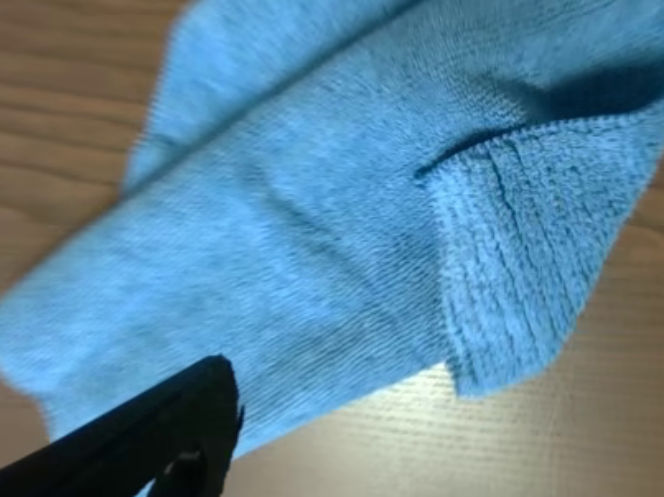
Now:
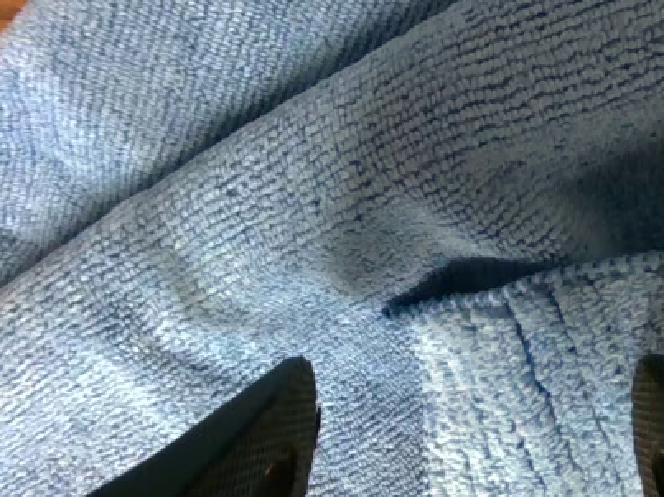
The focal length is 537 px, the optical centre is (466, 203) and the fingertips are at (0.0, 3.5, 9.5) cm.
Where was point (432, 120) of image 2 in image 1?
[445, 38]
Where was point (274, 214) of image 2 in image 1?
[354, 100]
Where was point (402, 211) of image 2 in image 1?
[428, 94]
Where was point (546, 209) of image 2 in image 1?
[511, 96]
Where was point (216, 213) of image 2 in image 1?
[320, 102]
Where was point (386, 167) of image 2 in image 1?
[420, 66]
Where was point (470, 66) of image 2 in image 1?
[465, 11]
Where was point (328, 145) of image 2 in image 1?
[388, 57]
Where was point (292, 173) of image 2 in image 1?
[366, 75]
